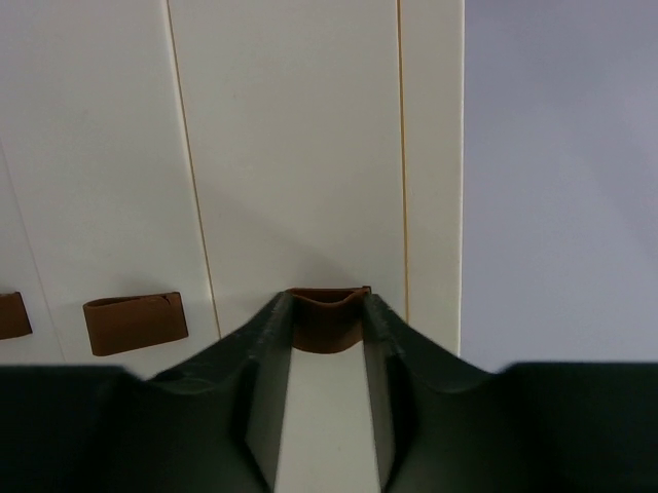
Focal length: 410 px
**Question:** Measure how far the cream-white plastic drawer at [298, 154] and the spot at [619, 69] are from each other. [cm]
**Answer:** Estimated: 43 centimeters.

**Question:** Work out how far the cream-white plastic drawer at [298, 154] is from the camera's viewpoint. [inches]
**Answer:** Estimated at 6 inches.

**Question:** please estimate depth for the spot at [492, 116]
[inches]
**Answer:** 17 inches or so.

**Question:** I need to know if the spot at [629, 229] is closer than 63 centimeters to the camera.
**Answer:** yes

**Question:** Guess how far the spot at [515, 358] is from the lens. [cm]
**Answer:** It's 49 centimeters away.

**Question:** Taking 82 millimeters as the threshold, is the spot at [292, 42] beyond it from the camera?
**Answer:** yes

